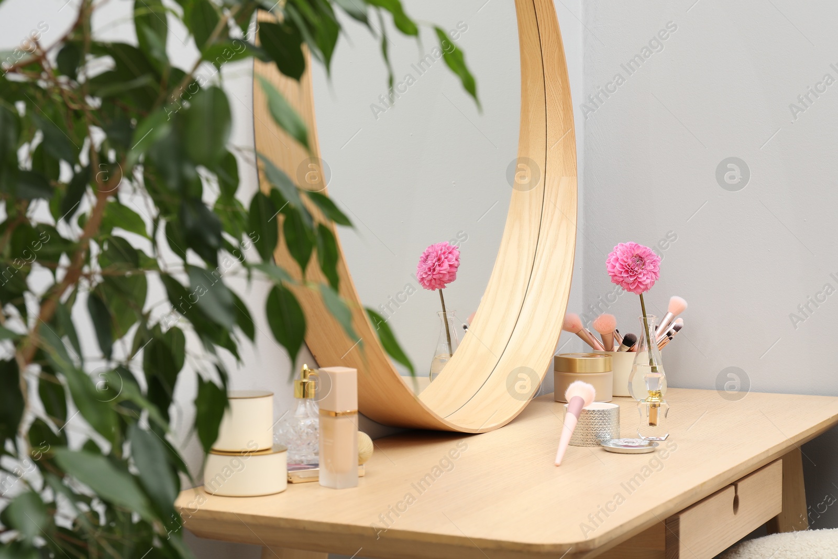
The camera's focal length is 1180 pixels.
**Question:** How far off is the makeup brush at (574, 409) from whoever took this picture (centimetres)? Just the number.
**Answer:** 137.7

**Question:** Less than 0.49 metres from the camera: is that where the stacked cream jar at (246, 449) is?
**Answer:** No

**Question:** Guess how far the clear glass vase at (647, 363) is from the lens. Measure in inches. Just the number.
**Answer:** 64.6

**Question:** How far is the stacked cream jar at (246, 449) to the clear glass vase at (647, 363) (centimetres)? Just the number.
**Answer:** 68.7

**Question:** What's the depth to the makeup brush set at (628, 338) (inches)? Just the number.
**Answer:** 71.8

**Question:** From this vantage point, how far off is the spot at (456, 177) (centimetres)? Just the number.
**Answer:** 164.0

